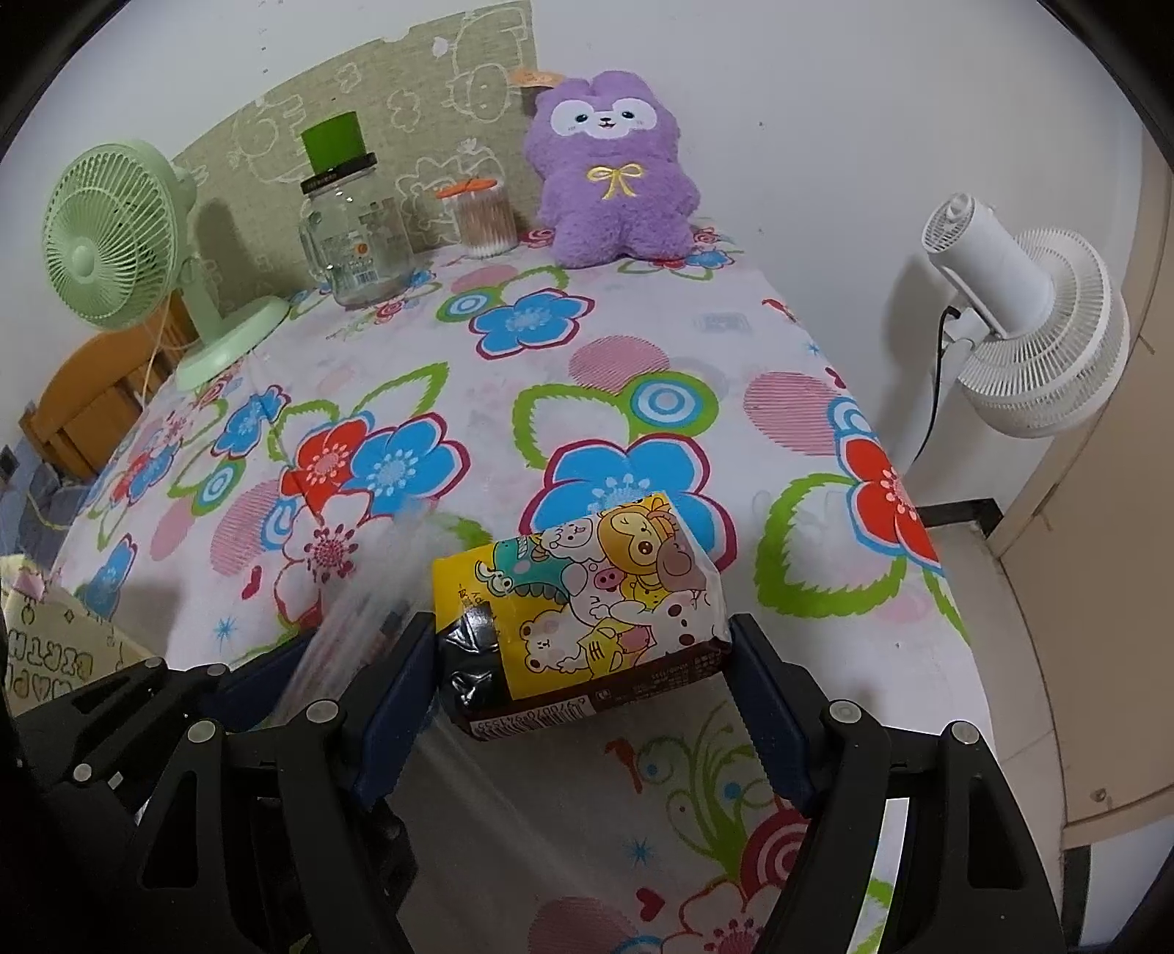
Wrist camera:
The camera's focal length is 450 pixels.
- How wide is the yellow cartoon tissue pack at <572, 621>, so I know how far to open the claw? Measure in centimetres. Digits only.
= 4.9
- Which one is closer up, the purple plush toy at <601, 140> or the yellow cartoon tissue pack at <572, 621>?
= yellow cartoon tissue pack
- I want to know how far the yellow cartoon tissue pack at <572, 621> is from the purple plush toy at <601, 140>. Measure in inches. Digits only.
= 14.3
